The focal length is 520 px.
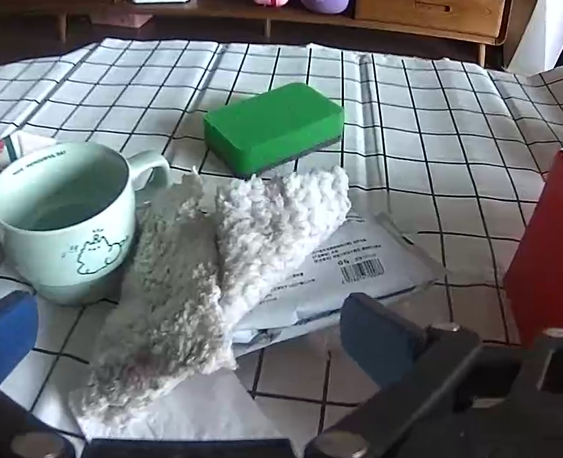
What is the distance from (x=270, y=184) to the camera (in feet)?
0.846

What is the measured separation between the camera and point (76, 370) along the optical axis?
256mm

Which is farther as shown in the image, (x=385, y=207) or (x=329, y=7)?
(x=329, y=7)

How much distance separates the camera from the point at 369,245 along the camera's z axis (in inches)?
10.57

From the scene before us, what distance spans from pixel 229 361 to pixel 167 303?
4.6cm

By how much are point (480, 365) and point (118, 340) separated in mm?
191

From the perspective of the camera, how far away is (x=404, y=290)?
0.256 metres

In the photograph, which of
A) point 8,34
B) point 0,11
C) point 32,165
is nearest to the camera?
point 32,165

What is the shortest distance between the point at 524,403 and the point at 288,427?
7.42 inches

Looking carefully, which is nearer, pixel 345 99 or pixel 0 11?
pixel 345 99

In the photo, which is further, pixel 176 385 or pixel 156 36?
pixel 156 36

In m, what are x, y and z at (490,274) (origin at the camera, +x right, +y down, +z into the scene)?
(0.141, 0.032, 0.324)

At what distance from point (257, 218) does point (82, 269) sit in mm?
97

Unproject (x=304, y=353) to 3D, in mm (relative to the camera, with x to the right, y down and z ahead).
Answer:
(14, 68, 278)

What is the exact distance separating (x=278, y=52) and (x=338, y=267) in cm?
37.8

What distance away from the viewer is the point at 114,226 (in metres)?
0.257

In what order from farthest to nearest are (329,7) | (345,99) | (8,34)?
1. (8,34)
2. (329,7)
3. (345,99)

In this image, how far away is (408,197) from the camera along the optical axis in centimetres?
37.9

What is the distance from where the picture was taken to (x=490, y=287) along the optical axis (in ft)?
1.033

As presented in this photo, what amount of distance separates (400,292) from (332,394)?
0.063 m

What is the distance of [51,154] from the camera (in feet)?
0.953

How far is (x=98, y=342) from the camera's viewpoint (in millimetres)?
252

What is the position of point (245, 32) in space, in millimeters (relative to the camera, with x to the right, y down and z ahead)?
(-114, -688, 1715)
